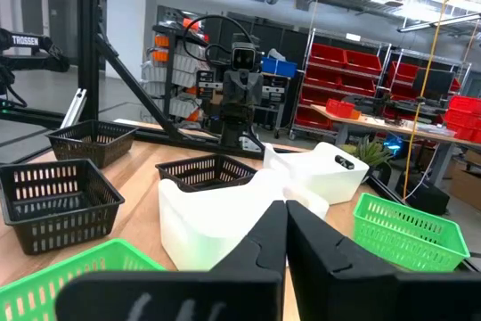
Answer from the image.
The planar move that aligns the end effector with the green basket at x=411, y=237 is 0.201 m to the right and 0.178 m down.
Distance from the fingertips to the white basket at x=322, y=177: 0.408 m.
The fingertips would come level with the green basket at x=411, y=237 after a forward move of 0.233 m.
